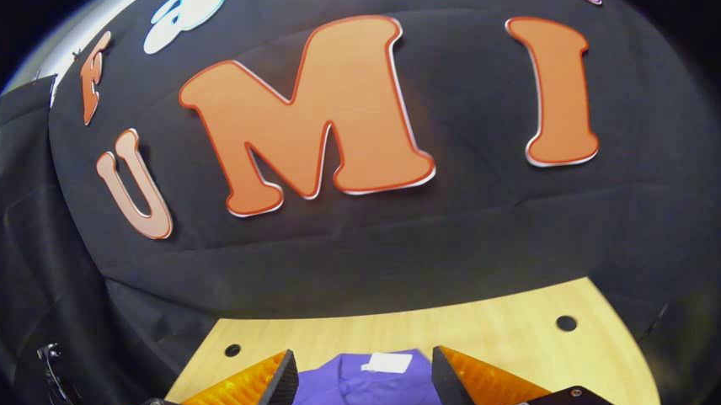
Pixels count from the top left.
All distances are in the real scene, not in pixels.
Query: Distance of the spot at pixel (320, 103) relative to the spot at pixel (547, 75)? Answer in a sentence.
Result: The distance is about 350 millimetres.
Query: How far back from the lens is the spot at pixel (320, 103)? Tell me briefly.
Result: Roughly 357 millimetres from the viewpoint.
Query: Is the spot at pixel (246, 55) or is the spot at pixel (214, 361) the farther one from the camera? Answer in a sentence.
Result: It would be the spot at pixel (214, 361).
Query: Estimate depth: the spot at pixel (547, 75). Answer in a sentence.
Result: The spot at pixel (547, 75) sits about 292 millimetres away.
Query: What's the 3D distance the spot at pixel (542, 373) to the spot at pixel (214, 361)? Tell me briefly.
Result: Close to 799 millimetres.
